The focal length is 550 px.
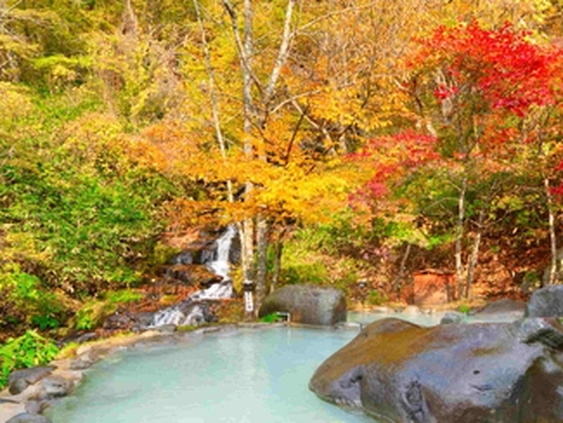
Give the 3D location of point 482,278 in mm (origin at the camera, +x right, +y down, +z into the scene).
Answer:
(4027, 1341, 10502)

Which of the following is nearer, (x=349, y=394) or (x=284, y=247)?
(x=349, y=394)

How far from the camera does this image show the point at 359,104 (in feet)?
29.0

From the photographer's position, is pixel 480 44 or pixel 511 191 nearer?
pixel 480 44

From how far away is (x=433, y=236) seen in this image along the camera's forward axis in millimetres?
10832

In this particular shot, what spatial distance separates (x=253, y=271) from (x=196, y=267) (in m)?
2.46

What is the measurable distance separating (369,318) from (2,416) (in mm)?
5189

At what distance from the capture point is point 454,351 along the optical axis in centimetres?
415

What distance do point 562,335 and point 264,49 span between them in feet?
26.7

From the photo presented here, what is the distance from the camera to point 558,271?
364 inches

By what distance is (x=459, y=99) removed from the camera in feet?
29.6

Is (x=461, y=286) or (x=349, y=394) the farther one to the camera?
(x=461, y=286)

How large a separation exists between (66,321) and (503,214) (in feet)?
26.6

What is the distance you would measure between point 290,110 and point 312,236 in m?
2.52

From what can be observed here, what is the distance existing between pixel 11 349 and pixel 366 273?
21.4ft

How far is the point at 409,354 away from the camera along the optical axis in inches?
173

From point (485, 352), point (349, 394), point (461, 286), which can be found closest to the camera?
point (485, 352)

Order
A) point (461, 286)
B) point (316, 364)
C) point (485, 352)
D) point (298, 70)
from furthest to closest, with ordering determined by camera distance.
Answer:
point (298, 70), point (461, 286), point (316, 364), point (485, 352)

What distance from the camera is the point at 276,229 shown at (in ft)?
31.9

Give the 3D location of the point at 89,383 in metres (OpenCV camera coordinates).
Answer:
(-1.76, 1.64, 5.81)

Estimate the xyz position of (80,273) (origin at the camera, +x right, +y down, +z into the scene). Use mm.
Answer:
(-3110, 974, 9783)

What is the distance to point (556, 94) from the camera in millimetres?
8172

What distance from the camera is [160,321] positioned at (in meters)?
9.18
